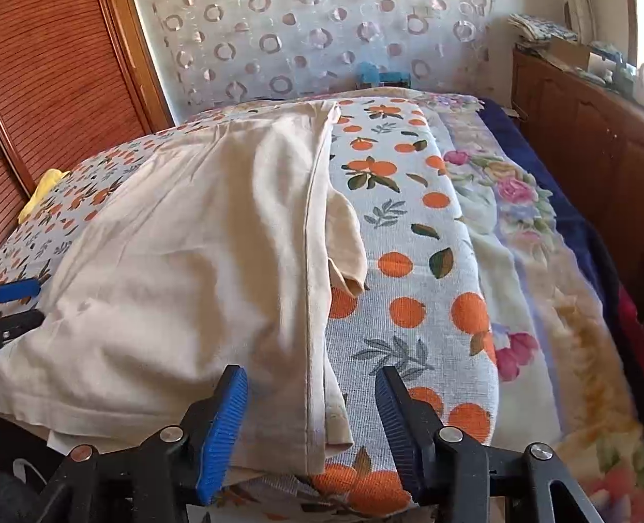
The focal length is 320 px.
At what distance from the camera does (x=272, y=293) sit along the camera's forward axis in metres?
0.156

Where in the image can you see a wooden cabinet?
(624, 158)

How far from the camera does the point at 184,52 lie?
1773 mm

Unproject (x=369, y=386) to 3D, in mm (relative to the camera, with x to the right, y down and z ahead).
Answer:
(23, 60, 145)

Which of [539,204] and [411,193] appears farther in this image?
[539,204]

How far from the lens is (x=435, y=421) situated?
79 mm

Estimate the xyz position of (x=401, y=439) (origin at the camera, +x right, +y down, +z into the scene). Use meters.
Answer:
(0.023, 0.049, 0.079)

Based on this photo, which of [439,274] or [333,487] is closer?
[333,487]

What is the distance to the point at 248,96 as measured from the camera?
6.567 feet

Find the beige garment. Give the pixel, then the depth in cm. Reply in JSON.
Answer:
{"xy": [189, 292], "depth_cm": 17.0}

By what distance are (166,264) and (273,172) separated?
101 millimetres

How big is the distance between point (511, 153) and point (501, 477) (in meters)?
1.028

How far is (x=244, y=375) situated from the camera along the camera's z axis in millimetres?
111

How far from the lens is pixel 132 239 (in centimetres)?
21.8

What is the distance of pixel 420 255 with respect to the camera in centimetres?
20.4

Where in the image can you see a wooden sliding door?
[29, 70]

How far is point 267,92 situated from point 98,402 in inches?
87.97

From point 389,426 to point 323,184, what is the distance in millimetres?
164

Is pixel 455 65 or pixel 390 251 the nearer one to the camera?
pixel 390 251

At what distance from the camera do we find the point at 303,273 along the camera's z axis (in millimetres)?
160
